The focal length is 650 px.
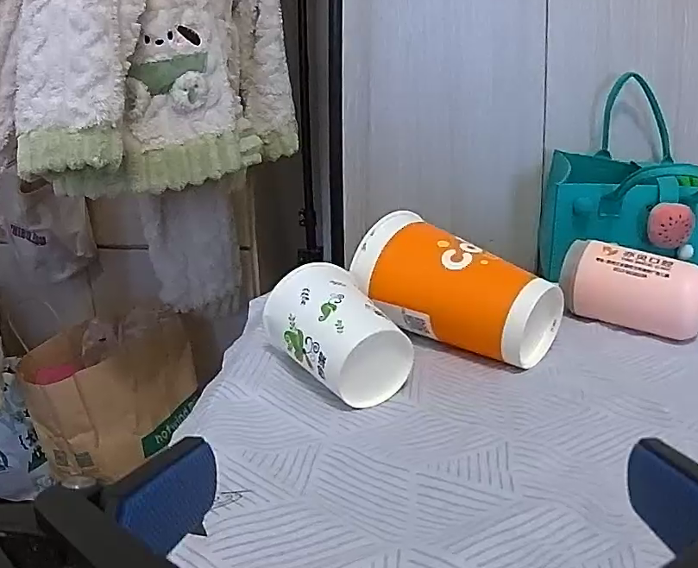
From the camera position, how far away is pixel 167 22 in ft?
2.286

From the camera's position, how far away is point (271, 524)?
0.278m

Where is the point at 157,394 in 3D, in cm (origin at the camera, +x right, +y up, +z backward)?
(-34.2, -19.3, -109.4)

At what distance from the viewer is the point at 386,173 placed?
3.543 ft

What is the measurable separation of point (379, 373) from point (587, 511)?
0.493 ft

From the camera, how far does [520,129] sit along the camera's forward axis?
3.426ft

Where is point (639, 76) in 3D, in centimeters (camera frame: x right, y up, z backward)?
(47.6, 34.9, -95.1)

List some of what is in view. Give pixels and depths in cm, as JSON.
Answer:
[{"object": "cloth-covered bench", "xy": [475, 486], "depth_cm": 30.2}, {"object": "white paper cup", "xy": [339, 335], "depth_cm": 36.9}]

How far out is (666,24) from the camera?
966 mm

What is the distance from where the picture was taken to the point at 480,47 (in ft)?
3.285

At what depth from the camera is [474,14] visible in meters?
0.984

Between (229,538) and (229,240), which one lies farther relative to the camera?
(229,240)

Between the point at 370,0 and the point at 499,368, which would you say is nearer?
the point at 499,368

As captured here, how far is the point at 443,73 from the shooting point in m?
1.020

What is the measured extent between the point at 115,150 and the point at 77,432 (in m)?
0.536

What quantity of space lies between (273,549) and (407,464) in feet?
0.302

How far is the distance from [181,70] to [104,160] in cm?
17.0
